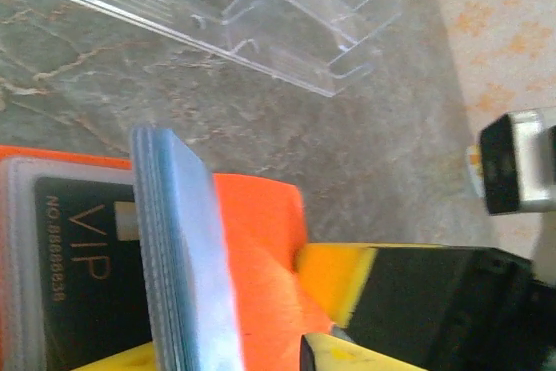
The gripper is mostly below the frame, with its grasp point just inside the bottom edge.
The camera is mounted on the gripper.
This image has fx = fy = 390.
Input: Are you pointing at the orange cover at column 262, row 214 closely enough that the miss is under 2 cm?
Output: yep
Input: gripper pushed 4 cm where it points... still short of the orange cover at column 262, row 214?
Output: yep
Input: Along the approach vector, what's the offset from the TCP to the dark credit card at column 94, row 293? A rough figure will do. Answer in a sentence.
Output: The gripper's remaining advance to be level with the dark credit card at column 94, row 293 is 1 cm.
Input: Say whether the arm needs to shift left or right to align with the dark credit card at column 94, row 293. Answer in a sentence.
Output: Compared with the jaws, the dark credit card at column 94, row 293 is off to the left.
